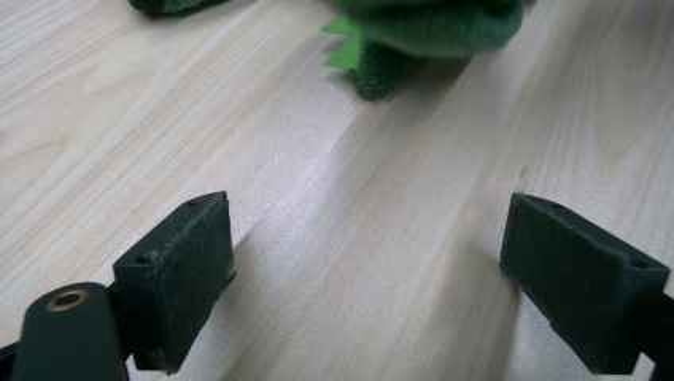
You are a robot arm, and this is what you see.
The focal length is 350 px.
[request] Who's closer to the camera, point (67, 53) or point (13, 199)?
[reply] point (13, 199)
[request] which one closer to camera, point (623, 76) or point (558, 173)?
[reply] point (558, 173)
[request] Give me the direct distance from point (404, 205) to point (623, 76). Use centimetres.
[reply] 11.1 centimetres
